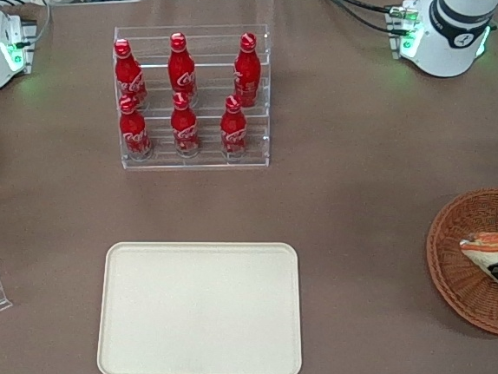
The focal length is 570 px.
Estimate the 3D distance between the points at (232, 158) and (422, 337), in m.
0.51
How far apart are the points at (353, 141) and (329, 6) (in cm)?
36.9
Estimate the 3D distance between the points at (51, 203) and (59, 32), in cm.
44.4
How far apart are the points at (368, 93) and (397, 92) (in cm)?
6.2
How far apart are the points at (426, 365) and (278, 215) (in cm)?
38.9
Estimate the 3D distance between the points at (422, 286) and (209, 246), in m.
0.41
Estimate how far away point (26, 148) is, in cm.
123.6
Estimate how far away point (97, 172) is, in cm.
120.1
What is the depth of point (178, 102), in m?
1.05
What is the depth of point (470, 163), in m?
1.17
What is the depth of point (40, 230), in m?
1.16
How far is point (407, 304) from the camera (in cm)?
106.6
